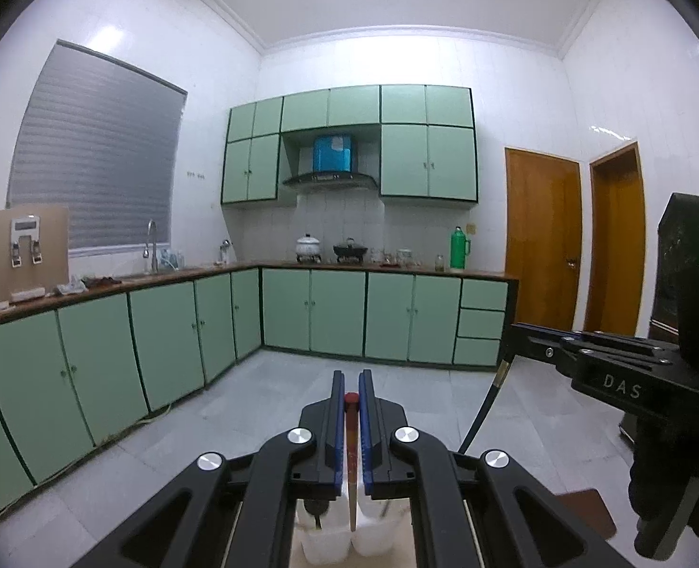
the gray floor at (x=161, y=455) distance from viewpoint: 38.5 in
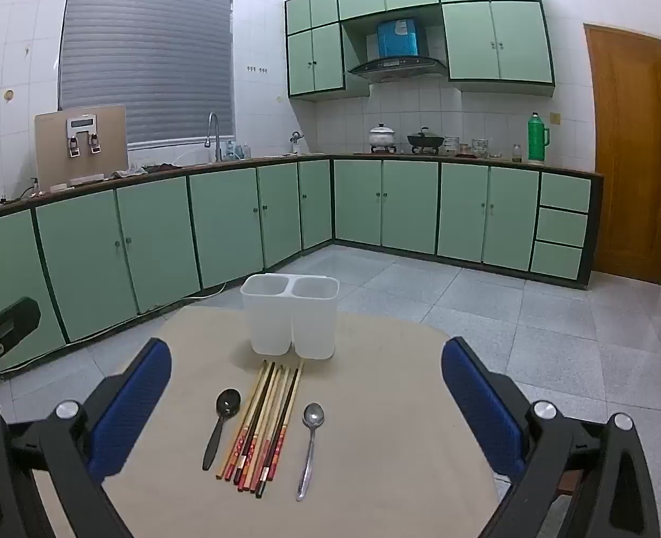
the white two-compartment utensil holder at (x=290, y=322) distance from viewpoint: 20.2 in
